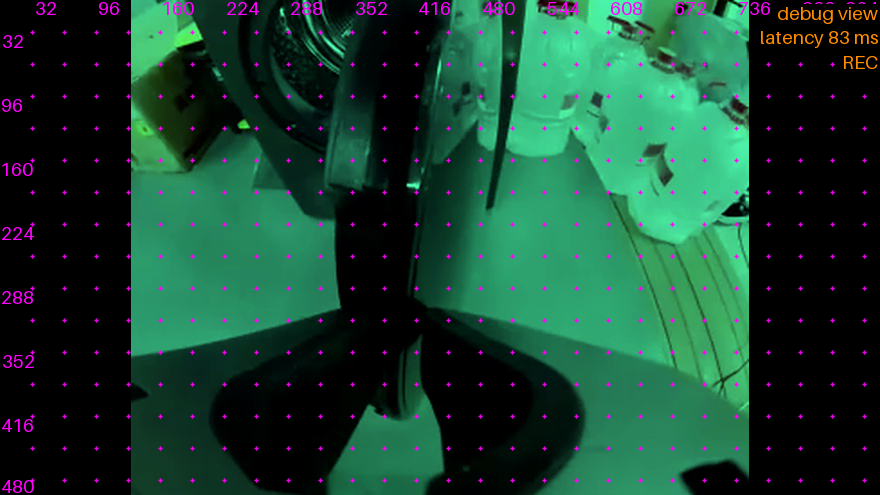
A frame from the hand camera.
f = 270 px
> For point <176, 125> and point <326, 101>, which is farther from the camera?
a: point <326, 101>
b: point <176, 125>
b
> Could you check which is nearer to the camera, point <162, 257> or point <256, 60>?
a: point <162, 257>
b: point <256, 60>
b
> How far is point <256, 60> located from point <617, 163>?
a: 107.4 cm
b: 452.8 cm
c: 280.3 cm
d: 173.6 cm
a
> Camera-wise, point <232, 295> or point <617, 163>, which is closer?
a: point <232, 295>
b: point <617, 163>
a
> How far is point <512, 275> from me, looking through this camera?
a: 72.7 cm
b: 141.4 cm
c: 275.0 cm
a
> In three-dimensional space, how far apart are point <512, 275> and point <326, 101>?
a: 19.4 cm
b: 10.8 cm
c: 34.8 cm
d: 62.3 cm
d
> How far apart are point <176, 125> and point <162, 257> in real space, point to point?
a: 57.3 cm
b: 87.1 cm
a
